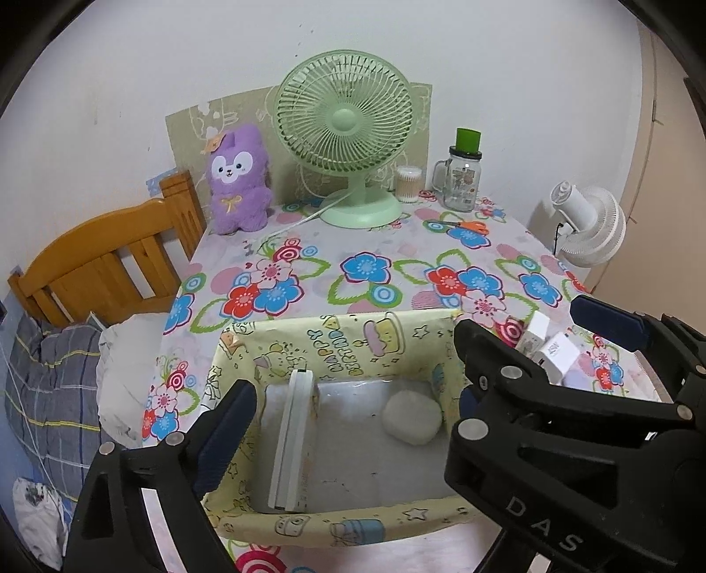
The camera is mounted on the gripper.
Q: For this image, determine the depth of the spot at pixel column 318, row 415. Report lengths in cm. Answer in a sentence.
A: From where the picture was taken, the spot at pixel column 318, row 415 is about 24.1 cm away.
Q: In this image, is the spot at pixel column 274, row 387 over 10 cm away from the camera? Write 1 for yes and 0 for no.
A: 1
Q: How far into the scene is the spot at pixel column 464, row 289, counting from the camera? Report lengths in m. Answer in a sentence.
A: The z-distance from the camera to the spot at pixel column 464, row 289 is 0.372 m.
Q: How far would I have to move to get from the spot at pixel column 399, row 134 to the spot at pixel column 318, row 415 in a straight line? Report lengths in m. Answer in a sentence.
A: The actual distance between the spot at pixel column 399, row 134 and the spot at pixel column 318, row 415 is close to 0.395 m.
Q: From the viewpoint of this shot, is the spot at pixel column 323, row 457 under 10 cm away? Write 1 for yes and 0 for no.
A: 0
